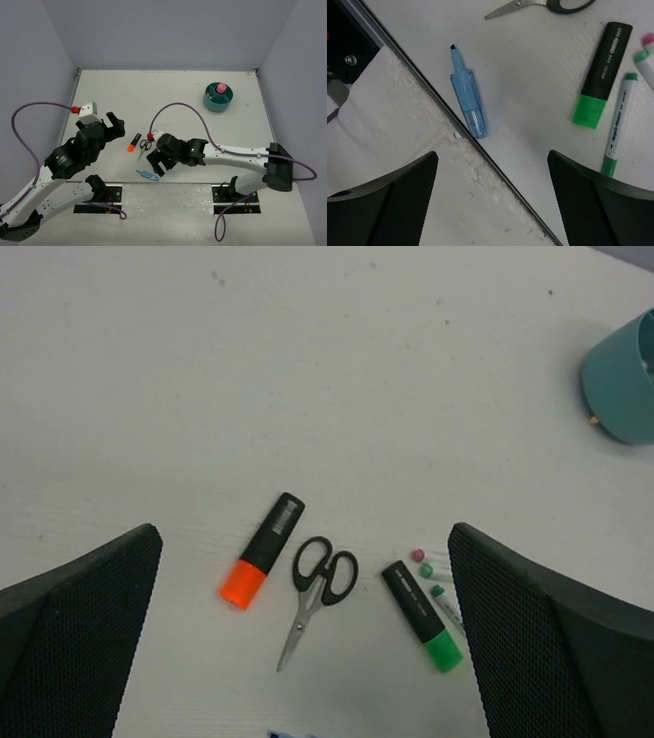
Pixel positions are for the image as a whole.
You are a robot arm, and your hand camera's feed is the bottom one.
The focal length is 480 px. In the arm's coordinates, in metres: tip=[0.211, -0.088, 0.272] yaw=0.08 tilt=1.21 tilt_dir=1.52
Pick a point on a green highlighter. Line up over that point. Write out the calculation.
Green highlighter: at (423, 615)
Where the gripper would land: (207, 618)
Gap right in the picture ≈ 0.188 m
Gap up in the picture ≈ 0.005 m
Picture right, in the arm's axes = (cos(yaw), sin(yaw)) = (cos(0.08), sin(0.08)) = (0.997, 0.080)
Picture up, in the arm's axes = (-sin(yaw), cos(yaw)) = (-0.080, 0.997)
Move = gap right × picture right + gap up × picture up = 0.188 × (0.997, 0.080) + 0.005 × (-0.080, 0.997) = (0.187, 0.020) m
Goal = tip + move = (0.211, -0.088) + (0.187, 0.020) = (0.398, -0.068) m
Distance to move = √(0.187² + 0.020²) = 0.188 m
Already lined up (within 0.02 m)? 0.188 ≥ 0.02, so no
